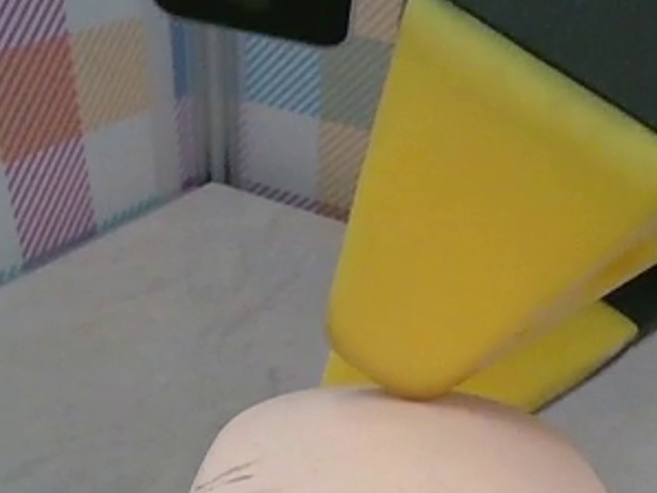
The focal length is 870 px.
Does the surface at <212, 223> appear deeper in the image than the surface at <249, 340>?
Yes
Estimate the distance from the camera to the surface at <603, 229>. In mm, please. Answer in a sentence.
The surface at <603, 229> appears at a camera distance of 83 mm.
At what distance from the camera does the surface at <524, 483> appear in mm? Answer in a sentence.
The surface at <524, 483> sits 75 mm from the camera.
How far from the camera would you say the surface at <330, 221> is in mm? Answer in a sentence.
The camera sees the surface at <330, 221> at a depth of 847 mm.
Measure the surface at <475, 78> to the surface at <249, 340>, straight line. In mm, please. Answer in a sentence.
Measured point to point, the surface at <475, 78> and the surface at <249, 340> are 580 mm apart.
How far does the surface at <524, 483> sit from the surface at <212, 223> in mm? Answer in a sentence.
Measured in 3D, the distance from the surface at <212, 223> to the surface at <524, 483> is 773 mm.
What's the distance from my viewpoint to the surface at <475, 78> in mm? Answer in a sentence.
The surface at <475, 78> has a depth from the camera of 86 mm.
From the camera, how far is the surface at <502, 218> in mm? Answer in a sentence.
The surface at <502, 218> appears at a camera distance of 87 mm.
